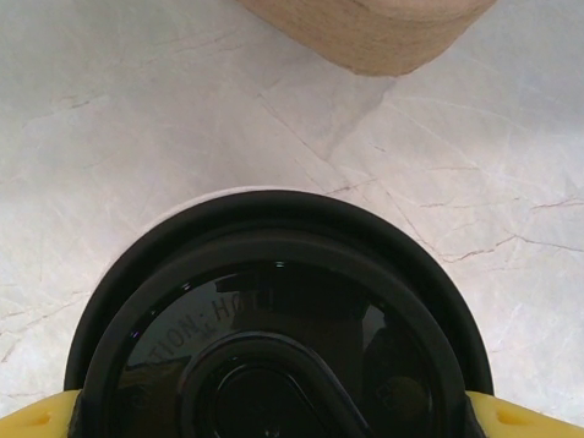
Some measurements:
What depth does the camera see point (x=527, y=246) at? Answer in inches. Leave out the unit.
9.1
Say the depth of point (x=426, y=378). Answer in inches. Leave out the unit.
3.3
Checking: how far is point (x=123, y=234) from my camera right now? Answer in inches. Leave out the unit.
8.4
